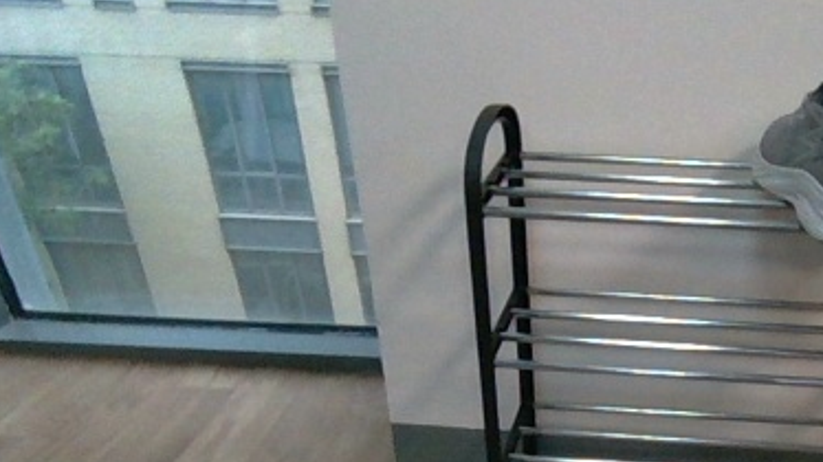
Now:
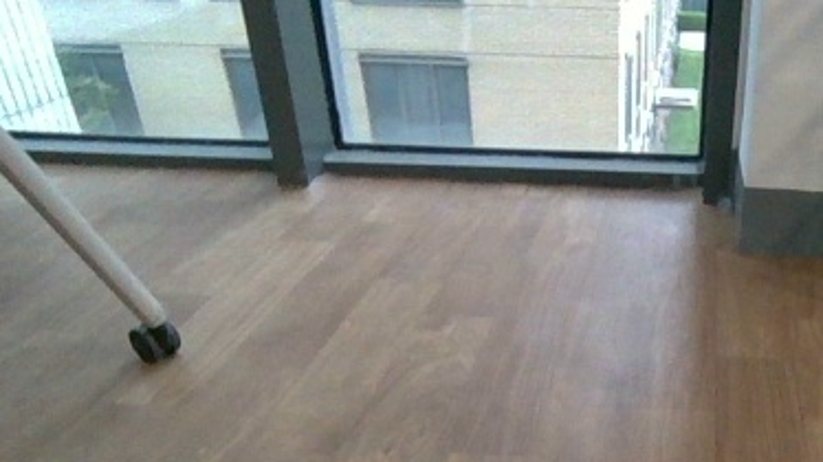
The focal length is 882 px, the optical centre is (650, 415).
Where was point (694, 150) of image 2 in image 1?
hidden
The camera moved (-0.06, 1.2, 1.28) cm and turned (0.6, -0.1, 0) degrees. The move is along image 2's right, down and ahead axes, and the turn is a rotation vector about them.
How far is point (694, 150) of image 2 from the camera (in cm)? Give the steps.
In image 1: hidden, so can't triangulate
Depth by eye ≈ 188.7 cm
